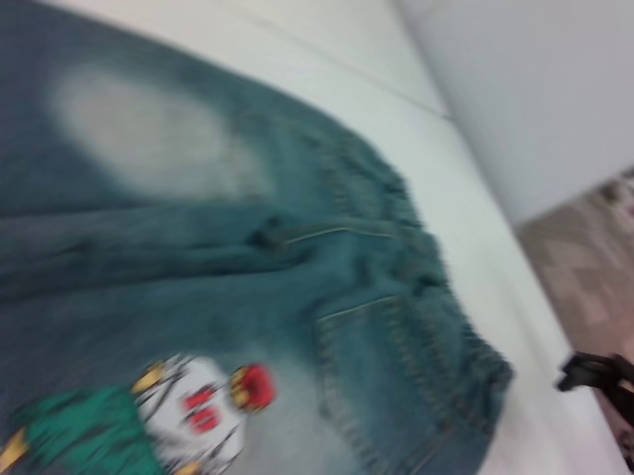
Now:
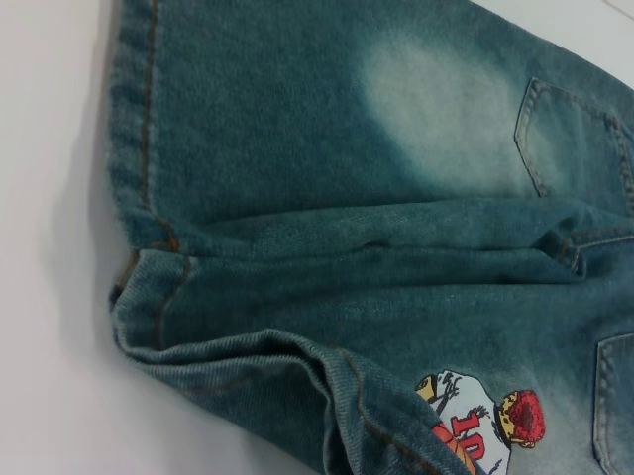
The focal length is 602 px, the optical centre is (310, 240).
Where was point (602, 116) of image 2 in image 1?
[307, 138]
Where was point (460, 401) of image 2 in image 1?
[191, 379]
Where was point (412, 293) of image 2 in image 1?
[122, 288]
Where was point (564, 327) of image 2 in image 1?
[284, 307]
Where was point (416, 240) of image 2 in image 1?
[122, 242]
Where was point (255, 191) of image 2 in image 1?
out of view
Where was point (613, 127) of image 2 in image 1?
[318, 146]
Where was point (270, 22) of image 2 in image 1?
out of view
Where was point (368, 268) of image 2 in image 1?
[74, 272]
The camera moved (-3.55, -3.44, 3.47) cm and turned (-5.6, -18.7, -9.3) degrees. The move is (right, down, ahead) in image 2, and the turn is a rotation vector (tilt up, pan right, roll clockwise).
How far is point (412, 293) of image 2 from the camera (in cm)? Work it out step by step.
Match in image 1: (122, 288)
Lens distortion: small
With the camera's turn undone = (122, 288) rotated by (5.6, 18.7, 9.3) degrees = (323, 214)
Parallax in x = 323 - 412 = -89 px
Pixels from centre = 323 - 310 = 13 px
Depth = (focal length · move right - pixels from centre · move ahead) / parallax = (602 · (-3.55) - 13 · 3.47) / (-89) = (-2137.1 - 45.11) / (-89) = -2182.21 / (-89) = 24.5 cm
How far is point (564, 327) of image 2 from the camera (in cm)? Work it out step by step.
Match in image 1: (284, 307)
Lens distortion: small
With the camera's turn undone = (284, 307) rotated by (5.6, 18.7, 9.3) degrees = (478, 260)
Parallax in x = 478 - 564 = -86 px
Pixels from centre = 478 - 310 = 168 px
Depth = (focal length · move right - pixels from centre · move ahead) / parallax = (602 · (-3.55) - 168 · 3.47) / (-86) = (-2137.1 - 582.96) / (-86) = -2720.06 / (-86) = 31.6 cm
